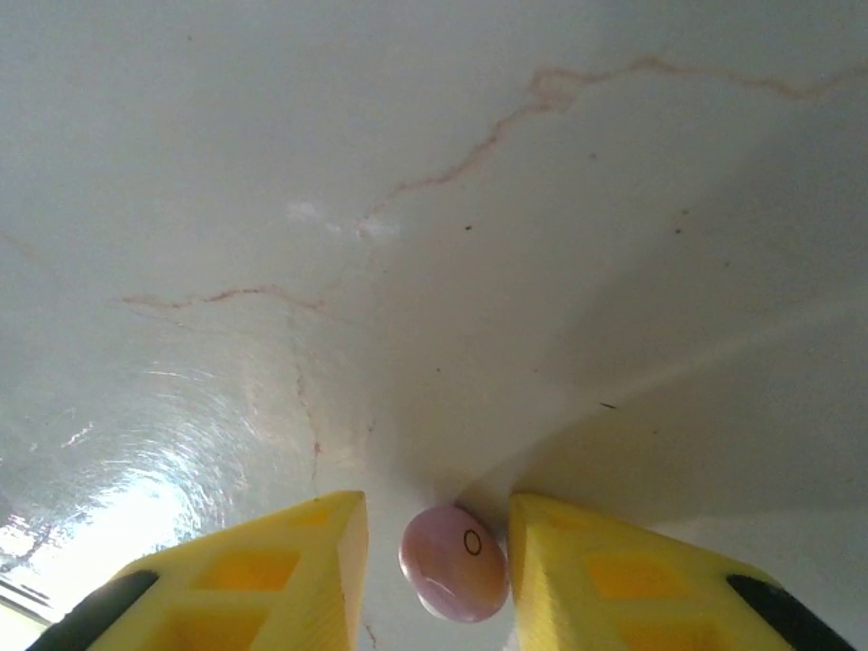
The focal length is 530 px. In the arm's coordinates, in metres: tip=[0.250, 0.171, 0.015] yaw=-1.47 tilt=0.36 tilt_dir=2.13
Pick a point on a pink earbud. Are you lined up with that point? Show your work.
Pink earbud: at (455, 563)
Where the gripper would land: (439, 516)
Offset right in the image ≈ 0.005 m
Offset up in the image ≈ -0.001 m
Image right, in the arm's axes = (cos(yaw), sin(yaw)) = (cos(-1.47), sin(-1.47)) = (0.101, -0.995)
Image up, in the arm's axes = (-sin(yaw), cos(yaw)) = (0.995, 0.101)
Move = offset right * image right + offset up * image up = 0.005 * (0.101, -0.995) + (-0.001) * (0.995, 0.101) = (0.000, -0.005) m
Goal = tip + move = (0.250, 0.171) + (0.000, -0.005) = (0.250, 0.166) m
Distance to move = sqrt(0.000^2 + (-0.005)^2) = 0.005 m
Lined up (within 0.02 m)? 0.005 < 0.02, so yes
